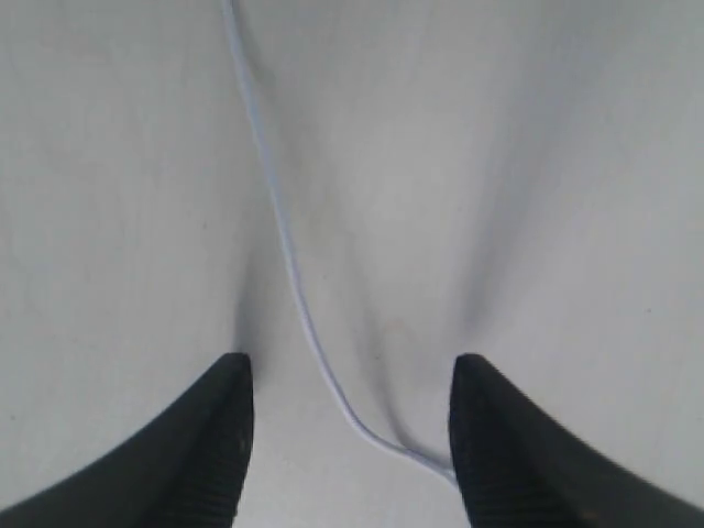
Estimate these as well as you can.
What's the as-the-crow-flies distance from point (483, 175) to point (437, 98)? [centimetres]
2.1 centimetres

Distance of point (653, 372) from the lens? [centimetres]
14.2 centimetres

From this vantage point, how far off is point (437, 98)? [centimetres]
12.0 centimetres

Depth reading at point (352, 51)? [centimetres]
11.6 centimetres

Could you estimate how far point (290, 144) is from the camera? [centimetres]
11.9 centimetres

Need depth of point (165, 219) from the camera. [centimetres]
11.9 centimetres

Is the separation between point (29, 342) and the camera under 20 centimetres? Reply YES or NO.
YES

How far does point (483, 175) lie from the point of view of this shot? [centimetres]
12.5 centimetres

